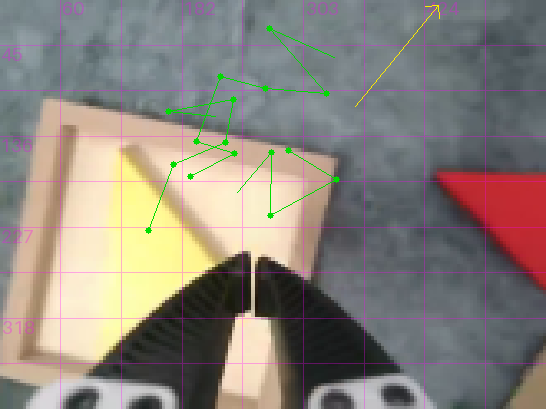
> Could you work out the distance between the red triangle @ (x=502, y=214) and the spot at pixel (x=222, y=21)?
0.143 m
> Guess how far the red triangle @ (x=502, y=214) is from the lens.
0.160 m
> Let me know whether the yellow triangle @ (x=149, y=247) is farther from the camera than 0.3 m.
no
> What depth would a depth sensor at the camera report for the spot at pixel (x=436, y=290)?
0.168 m
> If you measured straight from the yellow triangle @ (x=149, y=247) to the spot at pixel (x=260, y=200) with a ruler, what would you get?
0.053 m
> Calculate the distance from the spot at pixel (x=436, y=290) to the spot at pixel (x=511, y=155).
0.065 m
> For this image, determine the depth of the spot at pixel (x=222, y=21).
0.166 m
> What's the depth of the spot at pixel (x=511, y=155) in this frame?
0.163 m
